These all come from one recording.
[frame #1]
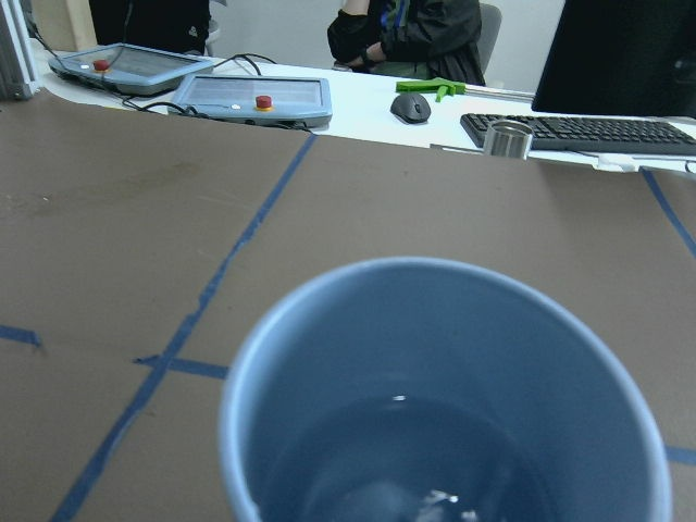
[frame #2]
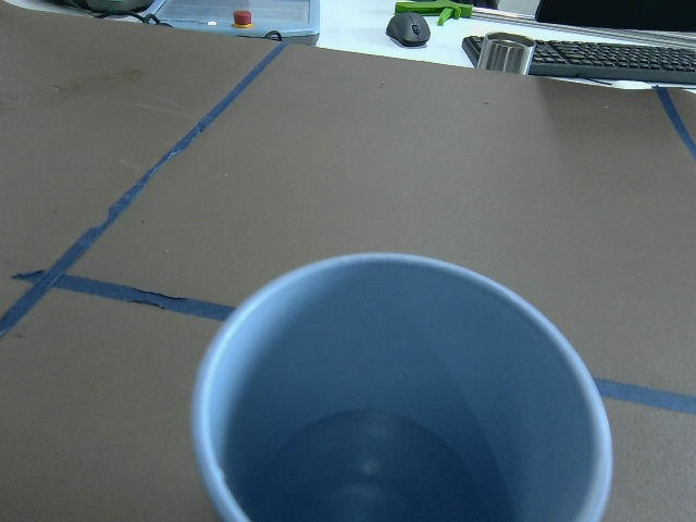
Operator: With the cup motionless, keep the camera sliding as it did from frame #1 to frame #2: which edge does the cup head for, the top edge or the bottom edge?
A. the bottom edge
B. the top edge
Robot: B. the top edge
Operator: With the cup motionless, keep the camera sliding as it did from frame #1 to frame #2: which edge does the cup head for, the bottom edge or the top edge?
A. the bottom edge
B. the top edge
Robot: B. the top edge
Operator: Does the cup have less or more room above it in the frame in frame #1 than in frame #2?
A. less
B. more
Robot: B. more
